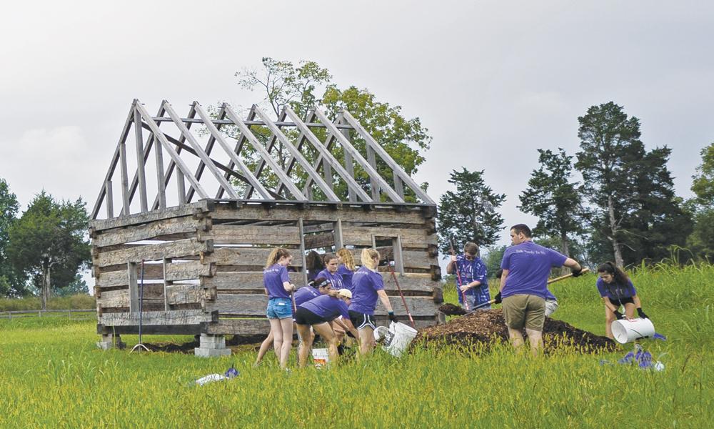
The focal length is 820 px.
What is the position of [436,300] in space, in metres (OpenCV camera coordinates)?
(1.67, 1.80, 17.17)

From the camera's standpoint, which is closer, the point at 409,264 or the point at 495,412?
the point at 495,412

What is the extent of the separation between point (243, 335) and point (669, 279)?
9811mm

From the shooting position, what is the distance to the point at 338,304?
10.0m

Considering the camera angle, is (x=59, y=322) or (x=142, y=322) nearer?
(x=142, y=322)

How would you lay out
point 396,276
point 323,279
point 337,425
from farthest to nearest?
point 396,276 > point 323,279 > point 337,425

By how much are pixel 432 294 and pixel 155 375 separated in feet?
25.4

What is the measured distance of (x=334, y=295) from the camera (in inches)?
392

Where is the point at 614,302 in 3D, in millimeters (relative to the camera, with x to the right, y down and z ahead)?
(4009, 1362, 12773)

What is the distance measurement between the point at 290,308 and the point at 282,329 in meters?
0.40

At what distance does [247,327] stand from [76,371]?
4.37m

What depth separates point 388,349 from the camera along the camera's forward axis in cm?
968

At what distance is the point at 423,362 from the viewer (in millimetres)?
8727

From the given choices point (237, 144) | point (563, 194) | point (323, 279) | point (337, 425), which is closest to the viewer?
point (337, 425)

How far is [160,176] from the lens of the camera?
53.8 feet

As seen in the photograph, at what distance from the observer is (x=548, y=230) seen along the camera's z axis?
52812mm

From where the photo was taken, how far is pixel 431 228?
56.5 ft

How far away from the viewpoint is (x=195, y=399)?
286 inches

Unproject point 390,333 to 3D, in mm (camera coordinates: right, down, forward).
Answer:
(417, 1463, 10094)

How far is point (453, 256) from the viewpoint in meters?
13.3

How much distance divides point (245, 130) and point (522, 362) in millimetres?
10356

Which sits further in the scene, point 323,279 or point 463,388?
point 323,279

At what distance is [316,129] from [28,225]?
29.1 metres
